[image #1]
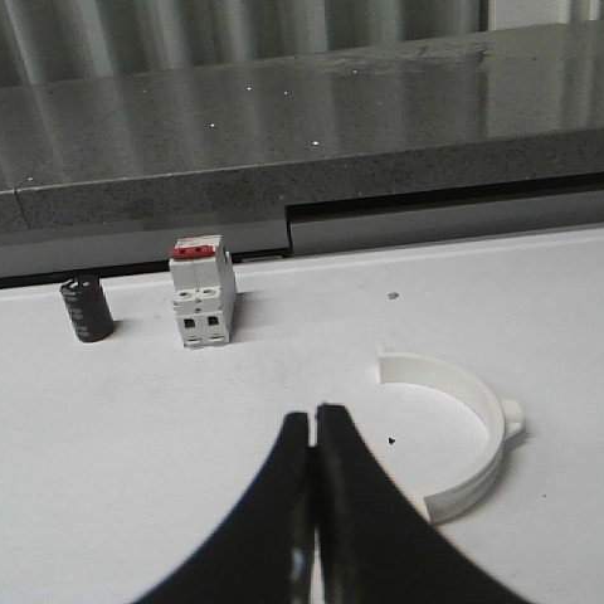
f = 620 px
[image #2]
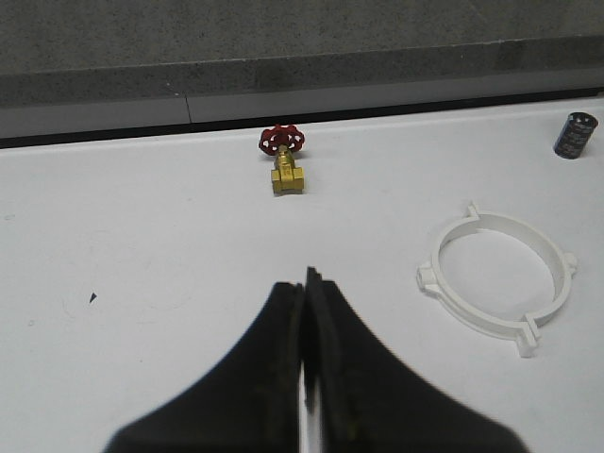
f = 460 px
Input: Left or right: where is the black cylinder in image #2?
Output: right
